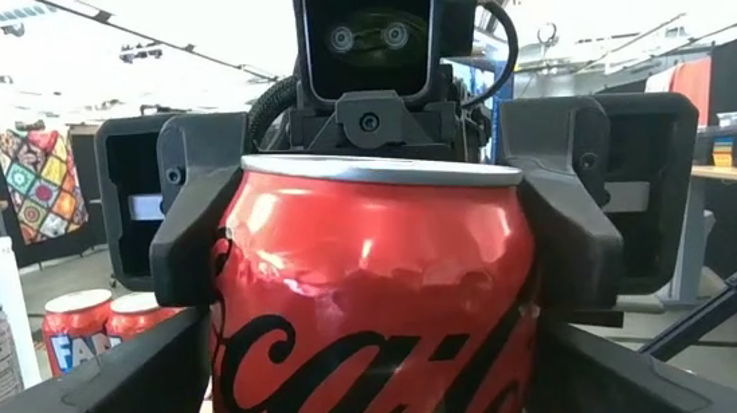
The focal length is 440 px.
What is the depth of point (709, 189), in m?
2.873
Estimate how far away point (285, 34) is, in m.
4.754
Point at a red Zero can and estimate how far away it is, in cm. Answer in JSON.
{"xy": [373, 314], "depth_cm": 6.2}
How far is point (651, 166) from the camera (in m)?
0.128
